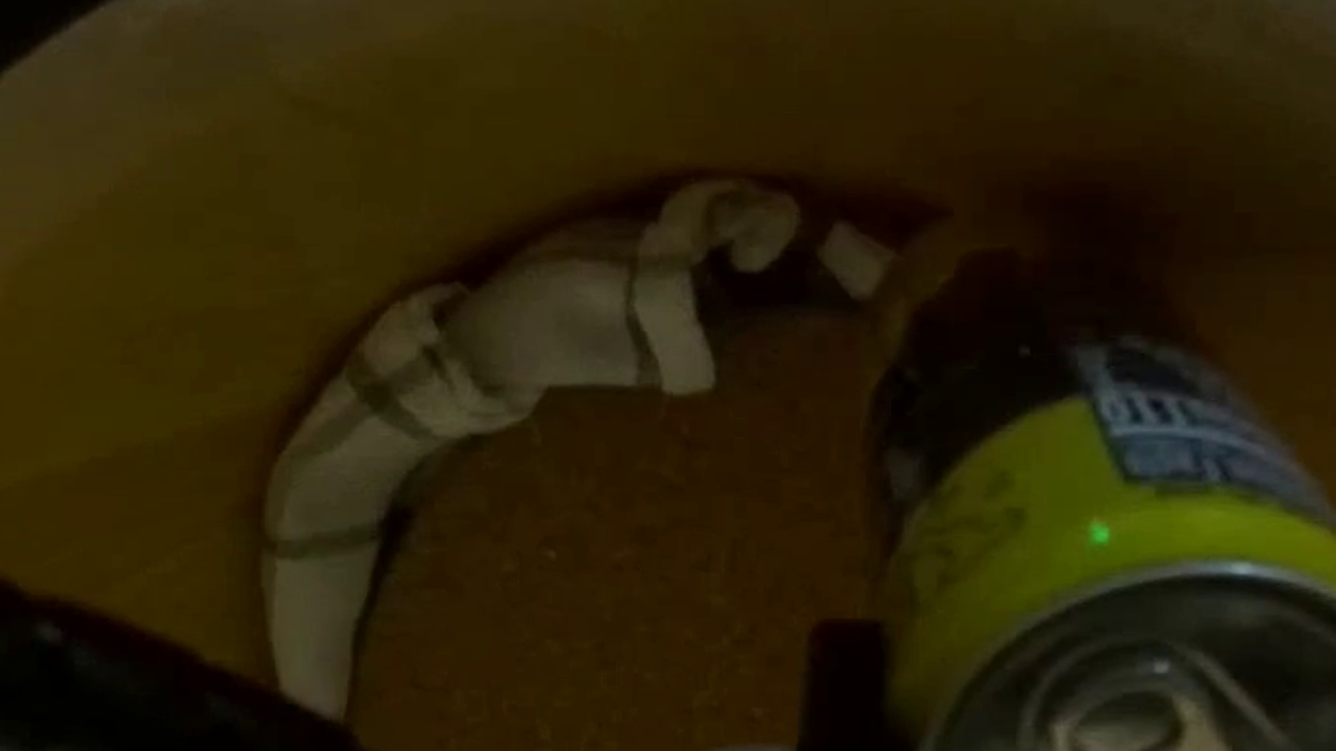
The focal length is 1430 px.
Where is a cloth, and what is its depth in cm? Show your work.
Location: (588, 315)
Edges: (265, 590), (770, 188)
Size in the image = √((770 − 265)² + (590 − 188)²) = 645 px
True size ≈ 11.9 cm
Distance = focal length × true size ÷ size in the image = 1430 × 11.9 ÷ 645 = 26.4 cm
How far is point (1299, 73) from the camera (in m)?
0.158
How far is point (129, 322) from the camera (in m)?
0.192
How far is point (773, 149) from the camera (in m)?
0.240
